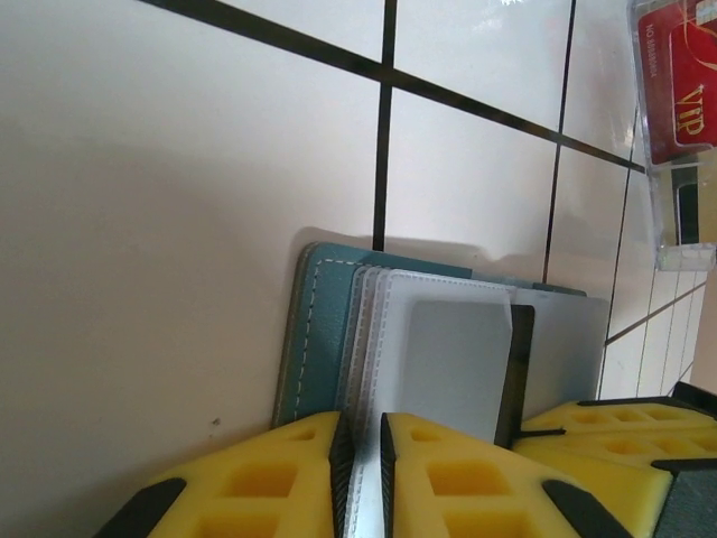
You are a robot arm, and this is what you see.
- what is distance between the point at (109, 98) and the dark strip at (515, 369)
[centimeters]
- 12.3 centimeters
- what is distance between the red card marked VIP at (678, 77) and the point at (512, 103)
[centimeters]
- 14.5 centimeters
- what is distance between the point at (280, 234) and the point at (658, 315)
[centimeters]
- 36.9 centimeters
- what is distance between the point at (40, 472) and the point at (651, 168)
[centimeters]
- 30.9 centimeters
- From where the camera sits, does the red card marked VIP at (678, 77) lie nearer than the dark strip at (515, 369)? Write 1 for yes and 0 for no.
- 0
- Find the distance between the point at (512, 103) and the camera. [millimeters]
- 138 millimeters
